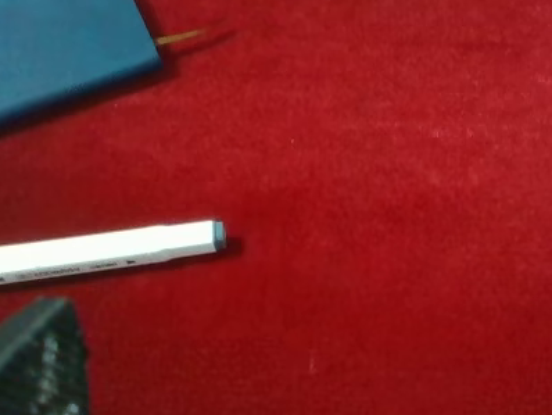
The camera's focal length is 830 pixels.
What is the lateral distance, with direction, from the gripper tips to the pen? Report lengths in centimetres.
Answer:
left: 17.3 cm
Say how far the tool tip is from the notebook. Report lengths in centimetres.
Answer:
44.8 cm
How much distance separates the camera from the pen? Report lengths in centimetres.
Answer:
40.2 cm
